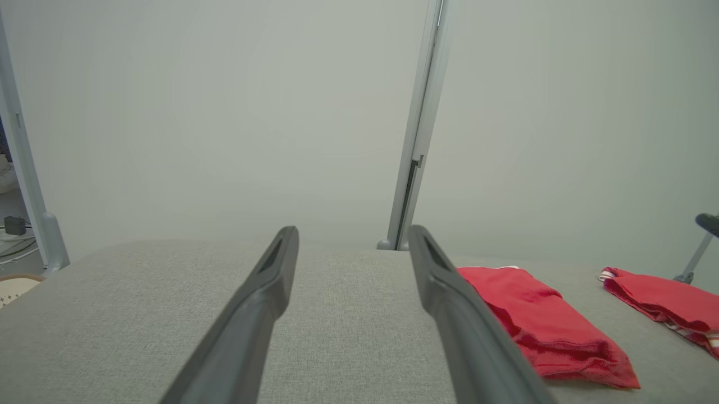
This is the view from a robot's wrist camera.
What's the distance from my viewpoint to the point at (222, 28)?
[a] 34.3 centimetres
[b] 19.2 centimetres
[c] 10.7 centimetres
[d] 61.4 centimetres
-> [d]
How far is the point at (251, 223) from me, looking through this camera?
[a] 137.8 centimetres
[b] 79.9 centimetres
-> [b]
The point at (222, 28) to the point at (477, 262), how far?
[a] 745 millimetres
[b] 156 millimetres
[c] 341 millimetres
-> [a]
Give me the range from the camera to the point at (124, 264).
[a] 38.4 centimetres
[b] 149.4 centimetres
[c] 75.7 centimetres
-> [a]
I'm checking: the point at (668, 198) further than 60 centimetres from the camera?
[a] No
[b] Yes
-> [b]
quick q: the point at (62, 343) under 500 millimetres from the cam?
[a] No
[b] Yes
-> [b]
